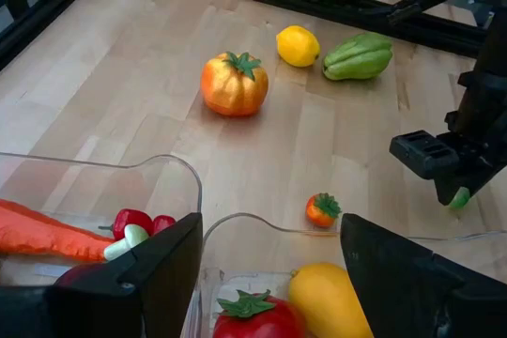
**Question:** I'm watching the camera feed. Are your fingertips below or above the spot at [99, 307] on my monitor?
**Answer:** above

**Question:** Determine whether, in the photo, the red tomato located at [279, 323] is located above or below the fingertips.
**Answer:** below

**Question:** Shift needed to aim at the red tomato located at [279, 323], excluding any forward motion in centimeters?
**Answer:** right 1.1; down 10.8

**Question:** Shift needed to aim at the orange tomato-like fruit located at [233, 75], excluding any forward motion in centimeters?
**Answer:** left 2.7; up 4.1

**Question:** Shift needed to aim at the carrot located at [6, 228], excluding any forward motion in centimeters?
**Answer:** left 20.5; down 7.0

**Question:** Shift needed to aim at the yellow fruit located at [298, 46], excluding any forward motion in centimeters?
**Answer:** right 5.9; up 7.6

